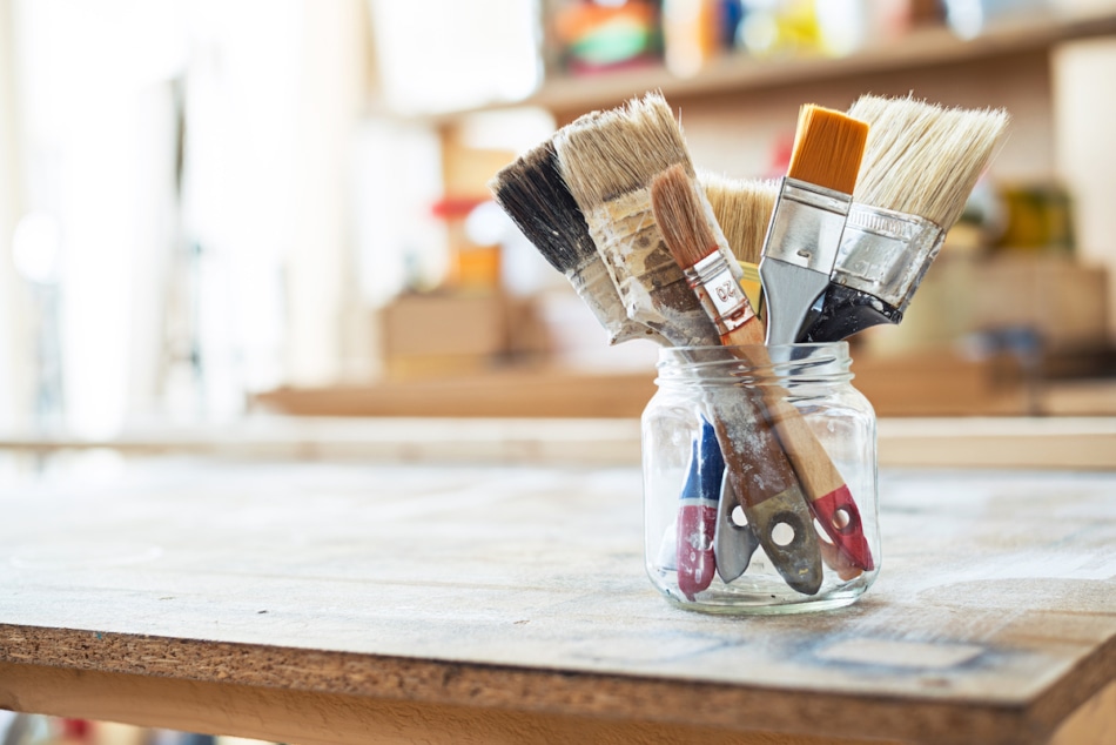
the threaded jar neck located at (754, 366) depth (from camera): 0.825 m
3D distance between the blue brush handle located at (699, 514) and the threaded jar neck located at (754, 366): 0.069 m
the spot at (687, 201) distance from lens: 0.815 m
